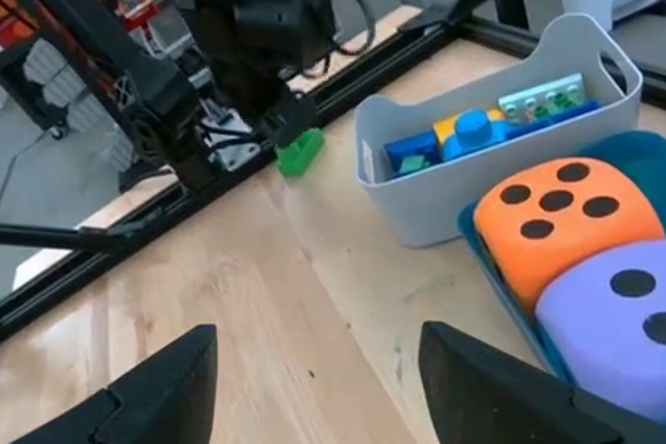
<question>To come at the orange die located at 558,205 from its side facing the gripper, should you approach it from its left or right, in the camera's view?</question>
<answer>left</answer>
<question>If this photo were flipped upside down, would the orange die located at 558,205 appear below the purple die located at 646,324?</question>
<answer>yes</answer>
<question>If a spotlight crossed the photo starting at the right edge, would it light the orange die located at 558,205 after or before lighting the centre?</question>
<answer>before</answer>
